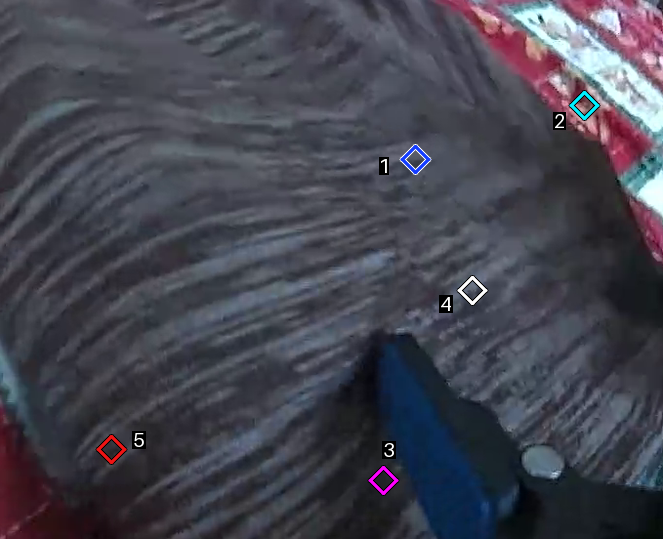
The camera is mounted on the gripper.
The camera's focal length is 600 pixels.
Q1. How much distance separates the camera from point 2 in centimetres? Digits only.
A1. 31.7

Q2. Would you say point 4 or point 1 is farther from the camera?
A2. point 1

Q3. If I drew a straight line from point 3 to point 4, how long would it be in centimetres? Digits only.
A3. 6.0

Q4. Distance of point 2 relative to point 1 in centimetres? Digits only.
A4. 20.0

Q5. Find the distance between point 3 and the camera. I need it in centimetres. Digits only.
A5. 10.6

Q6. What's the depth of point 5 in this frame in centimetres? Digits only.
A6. 9.2

